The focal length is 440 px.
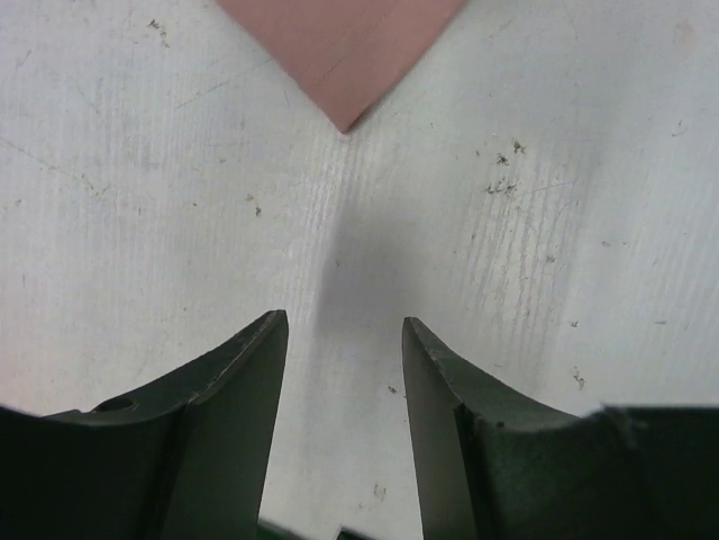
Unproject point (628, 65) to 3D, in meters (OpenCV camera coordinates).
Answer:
(0.099, -0.076, 0.160)

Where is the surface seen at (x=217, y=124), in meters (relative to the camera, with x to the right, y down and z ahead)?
(-0.058, -0.063, 0.184)

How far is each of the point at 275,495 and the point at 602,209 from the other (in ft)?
0.644

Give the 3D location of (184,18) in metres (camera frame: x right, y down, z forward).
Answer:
(-0.070, -0.103, 0.177)

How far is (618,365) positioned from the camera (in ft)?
0.598

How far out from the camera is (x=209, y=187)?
0.189m

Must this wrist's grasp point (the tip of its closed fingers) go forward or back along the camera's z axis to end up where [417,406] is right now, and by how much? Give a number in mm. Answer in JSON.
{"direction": "back", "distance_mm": 40}

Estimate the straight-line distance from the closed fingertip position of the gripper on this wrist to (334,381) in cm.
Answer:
6.0

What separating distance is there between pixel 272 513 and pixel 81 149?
0.636 ft

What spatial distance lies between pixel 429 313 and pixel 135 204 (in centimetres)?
13.8

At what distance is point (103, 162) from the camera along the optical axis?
0.635 feet

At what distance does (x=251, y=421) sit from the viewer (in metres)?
0.107

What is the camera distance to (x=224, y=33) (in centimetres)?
17.6

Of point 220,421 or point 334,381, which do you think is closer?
point 220,421

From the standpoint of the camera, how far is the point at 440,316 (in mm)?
188

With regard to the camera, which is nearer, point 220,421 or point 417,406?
point 220,421

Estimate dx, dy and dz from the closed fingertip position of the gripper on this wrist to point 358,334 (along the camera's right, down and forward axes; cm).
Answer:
(0.6, 0.9, 4.5)

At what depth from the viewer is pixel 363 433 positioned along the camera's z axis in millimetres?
204

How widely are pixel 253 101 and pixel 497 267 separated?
120 millimetres

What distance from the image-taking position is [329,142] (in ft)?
0.588

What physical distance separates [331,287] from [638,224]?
0.409 ft

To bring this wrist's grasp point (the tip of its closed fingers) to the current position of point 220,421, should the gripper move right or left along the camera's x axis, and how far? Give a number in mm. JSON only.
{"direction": "left", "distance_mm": 21}

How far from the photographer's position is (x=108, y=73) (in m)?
0.185

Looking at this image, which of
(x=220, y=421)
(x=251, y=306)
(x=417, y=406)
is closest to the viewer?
(x=220, y=421)

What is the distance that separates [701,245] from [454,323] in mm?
99

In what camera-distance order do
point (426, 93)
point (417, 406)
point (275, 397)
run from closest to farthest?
point (417, 406)
point (275, 397)
point (426, 93)

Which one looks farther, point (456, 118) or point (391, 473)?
point (391, 473)
